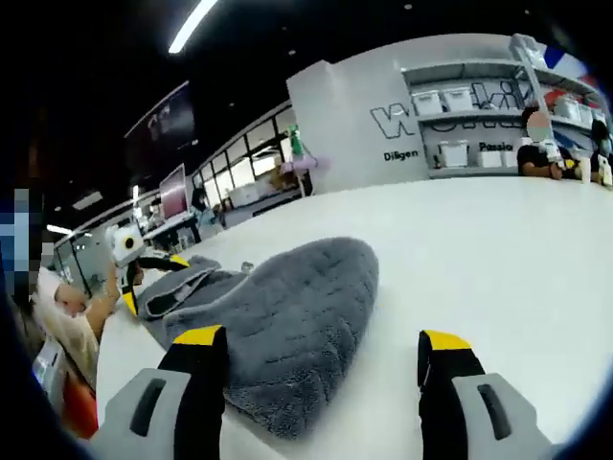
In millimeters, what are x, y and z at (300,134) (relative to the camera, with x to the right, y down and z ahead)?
(-266, -1582, 2781)

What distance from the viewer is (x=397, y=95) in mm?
1959

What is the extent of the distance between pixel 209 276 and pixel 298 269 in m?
0.192

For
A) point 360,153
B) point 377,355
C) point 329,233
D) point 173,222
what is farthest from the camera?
point 360,153

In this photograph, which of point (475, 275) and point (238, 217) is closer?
point (475, 275)

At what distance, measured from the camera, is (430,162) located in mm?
2116

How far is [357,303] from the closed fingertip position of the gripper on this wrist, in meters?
0.020

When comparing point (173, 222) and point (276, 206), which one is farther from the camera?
point (276, 206)

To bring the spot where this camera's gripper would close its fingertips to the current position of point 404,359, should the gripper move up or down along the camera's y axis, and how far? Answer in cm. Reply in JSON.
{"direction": "down", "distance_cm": 2.6}

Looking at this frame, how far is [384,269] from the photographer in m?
0.231

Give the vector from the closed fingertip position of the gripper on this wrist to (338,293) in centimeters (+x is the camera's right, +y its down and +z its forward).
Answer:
(0.3, -1.7, 1.2)

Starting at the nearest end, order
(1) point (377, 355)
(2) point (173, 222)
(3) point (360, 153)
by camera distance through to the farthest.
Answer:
1. (1) point (377, 355)
2. (2) point (173, 222)
3. (3) point (360, 153)

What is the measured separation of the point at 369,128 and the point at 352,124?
237 mm

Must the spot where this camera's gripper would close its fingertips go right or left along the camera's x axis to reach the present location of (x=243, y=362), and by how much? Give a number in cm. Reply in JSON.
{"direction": "left", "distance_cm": 5.4}

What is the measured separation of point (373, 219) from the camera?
0.440 m

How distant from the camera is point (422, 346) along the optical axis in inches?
3.49

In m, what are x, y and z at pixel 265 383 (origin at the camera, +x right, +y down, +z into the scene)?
(-0.026, 0.073, 0.080)

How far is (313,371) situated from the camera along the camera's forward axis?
88 millimetres

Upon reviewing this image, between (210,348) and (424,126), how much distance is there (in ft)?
8.948

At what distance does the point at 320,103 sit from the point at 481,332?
10.140 ft

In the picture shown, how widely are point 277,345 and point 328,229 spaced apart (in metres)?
0.358

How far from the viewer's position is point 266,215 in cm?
97.6

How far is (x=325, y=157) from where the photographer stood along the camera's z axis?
2.756 m

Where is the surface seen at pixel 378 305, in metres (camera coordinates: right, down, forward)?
(0.056, 0.061, 0.174)

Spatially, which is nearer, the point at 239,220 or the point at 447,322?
the point at 447,322

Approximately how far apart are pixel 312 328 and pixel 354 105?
2.907 m

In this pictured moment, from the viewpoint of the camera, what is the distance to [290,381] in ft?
0.266
